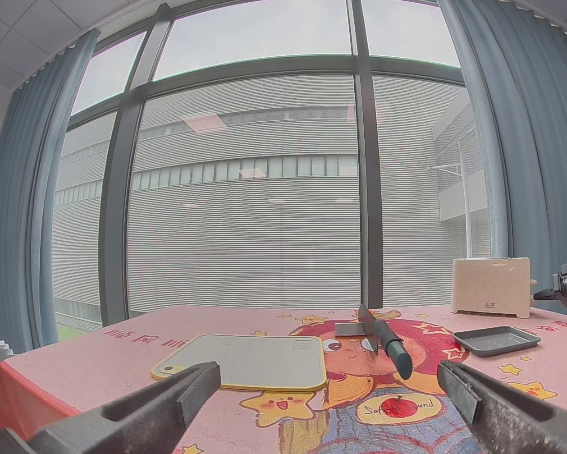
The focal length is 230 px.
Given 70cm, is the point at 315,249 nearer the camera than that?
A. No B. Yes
A.
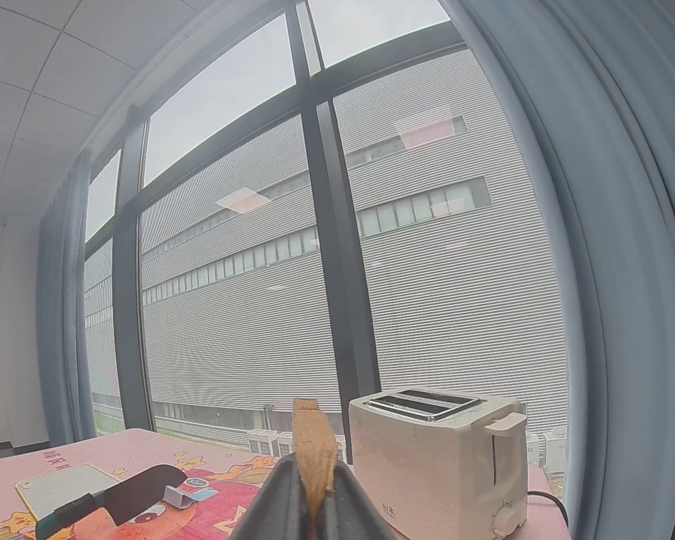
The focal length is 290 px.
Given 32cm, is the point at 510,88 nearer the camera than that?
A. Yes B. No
B.
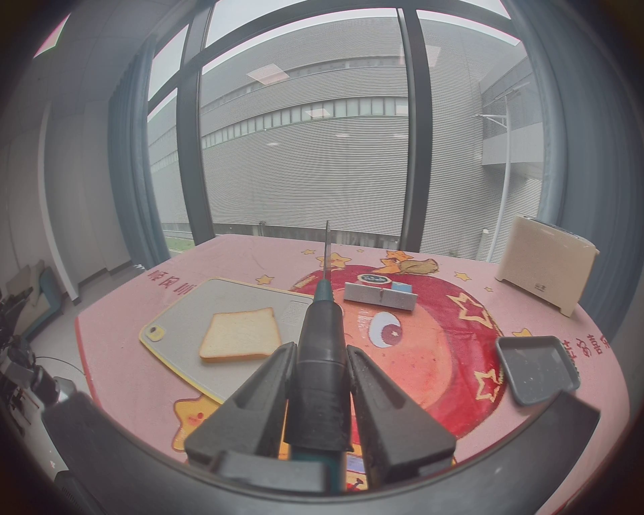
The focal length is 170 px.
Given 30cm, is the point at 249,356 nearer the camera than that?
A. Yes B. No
A.
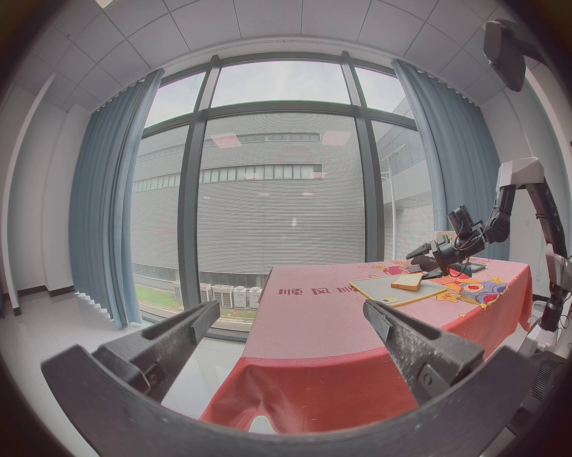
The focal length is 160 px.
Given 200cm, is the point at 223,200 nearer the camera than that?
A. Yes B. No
A.
